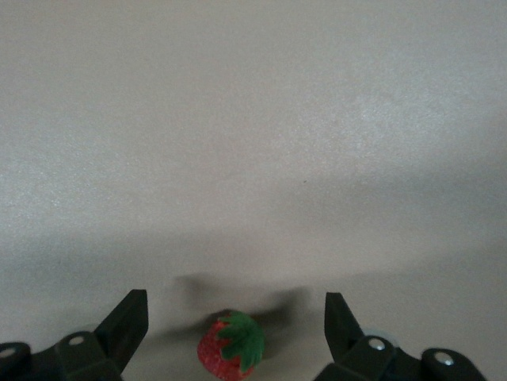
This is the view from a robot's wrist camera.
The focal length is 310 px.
The straight-line distance between the gripper tips and the strawberry seen at (231, 348) is 23 millimetres.
